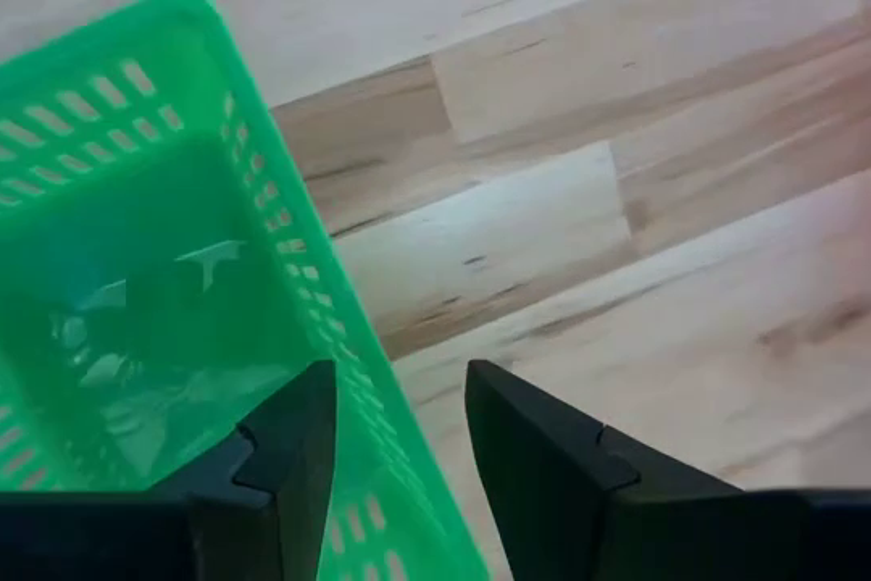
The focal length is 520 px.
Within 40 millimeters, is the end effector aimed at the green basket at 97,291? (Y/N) N
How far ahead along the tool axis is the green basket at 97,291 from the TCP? approximately 0.046 meters
